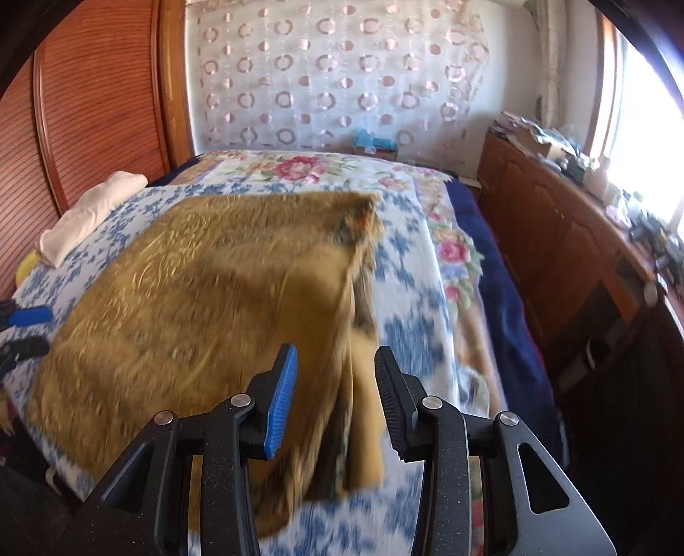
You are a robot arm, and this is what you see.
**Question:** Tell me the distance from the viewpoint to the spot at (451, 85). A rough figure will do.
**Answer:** 1.32 meters, roughly.

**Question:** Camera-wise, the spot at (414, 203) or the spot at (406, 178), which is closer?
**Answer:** The spot at (414, 203), it seems.

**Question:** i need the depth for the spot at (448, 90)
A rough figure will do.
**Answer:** The depth is 1.34 meters.

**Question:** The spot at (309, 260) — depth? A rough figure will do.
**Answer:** I'd say 0.20 meters.

